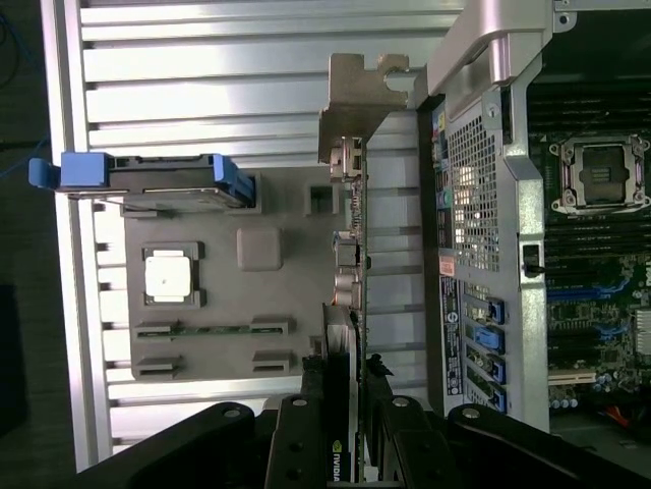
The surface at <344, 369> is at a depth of 13.8cm.
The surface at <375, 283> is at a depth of 40.8cm.
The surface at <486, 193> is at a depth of 27.9cm.
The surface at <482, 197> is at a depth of 28.7cm.
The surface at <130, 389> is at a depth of 40.5cm.
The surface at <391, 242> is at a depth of 40.7cm.
